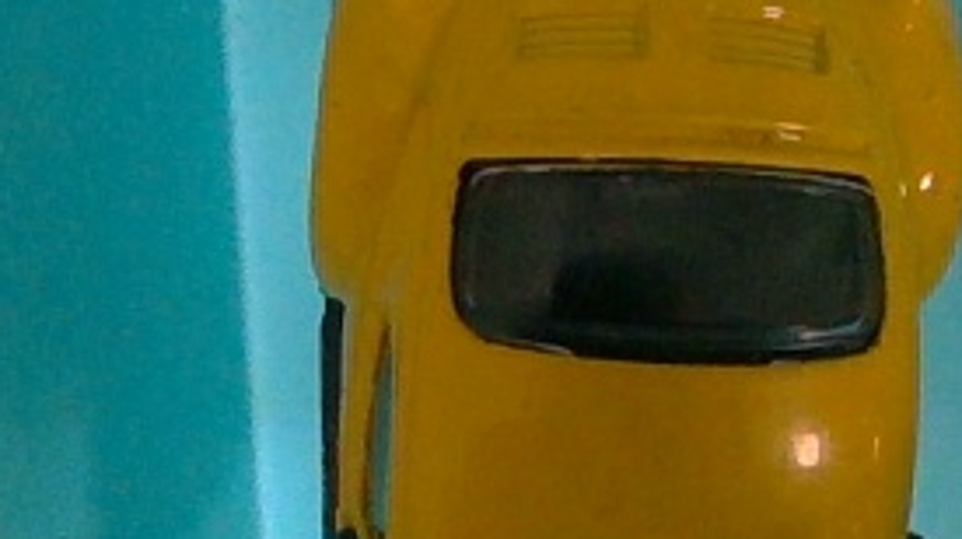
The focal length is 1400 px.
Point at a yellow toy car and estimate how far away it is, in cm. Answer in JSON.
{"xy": [641, 187], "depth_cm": 8.4}
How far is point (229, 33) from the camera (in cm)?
20.6
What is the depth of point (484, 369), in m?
0.084
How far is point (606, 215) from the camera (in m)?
0.084
